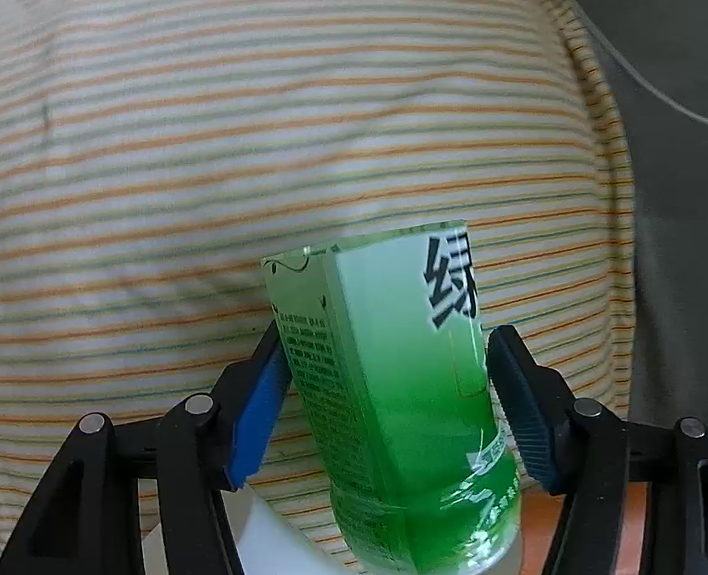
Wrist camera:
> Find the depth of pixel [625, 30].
16.0 cm
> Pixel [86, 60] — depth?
13.0 cm
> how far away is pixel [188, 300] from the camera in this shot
14.6 cm
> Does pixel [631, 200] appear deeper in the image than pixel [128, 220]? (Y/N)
Y
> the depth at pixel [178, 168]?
14.3 cm
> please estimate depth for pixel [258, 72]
14.7 cm
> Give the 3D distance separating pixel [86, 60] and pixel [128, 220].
8.9 cm
